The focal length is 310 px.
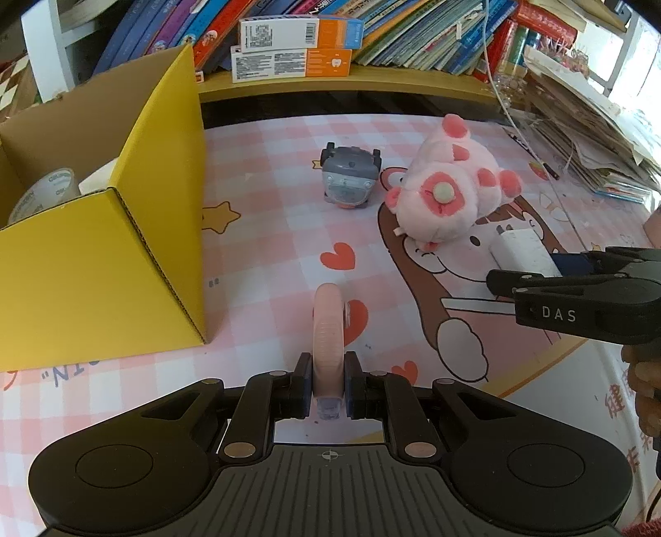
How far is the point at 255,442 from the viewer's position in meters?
0.06

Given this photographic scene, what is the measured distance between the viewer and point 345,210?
0.24m

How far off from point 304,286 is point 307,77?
278mm

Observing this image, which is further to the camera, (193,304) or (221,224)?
(221,224)

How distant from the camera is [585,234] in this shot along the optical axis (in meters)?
0.27

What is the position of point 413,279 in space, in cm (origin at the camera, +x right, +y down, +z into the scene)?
(5.7, -0.4, 20.9)

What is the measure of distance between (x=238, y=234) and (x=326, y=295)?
0.10 meters

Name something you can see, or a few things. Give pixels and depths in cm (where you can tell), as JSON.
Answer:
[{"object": "tape roll", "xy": [45, 193]}, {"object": "pink tape dispenser", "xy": [328, 330], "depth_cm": 15.0}, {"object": "counter", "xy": [269, 231], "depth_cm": 22.2}, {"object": "yellow box", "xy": [103, 264], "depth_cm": 9.2}]

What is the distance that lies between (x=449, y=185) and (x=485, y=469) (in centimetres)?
17.0

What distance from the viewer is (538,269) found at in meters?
0.20

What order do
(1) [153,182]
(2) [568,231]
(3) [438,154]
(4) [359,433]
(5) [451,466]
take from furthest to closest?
(2) [568,231], (3) [438,154], (4) [359,433], (1) [153,182], (5) [451,466]

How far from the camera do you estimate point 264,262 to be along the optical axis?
206mm

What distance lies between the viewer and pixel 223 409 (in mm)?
86

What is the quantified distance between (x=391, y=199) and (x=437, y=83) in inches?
11.75

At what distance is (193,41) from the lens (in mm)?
265

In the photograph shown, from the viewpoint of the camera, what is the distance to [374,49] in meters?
0.34

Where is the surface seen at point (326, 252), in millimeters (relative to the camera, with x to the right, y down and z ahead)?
(-3, -23, 215)

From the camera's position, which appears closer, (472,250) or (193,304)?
(193,304)
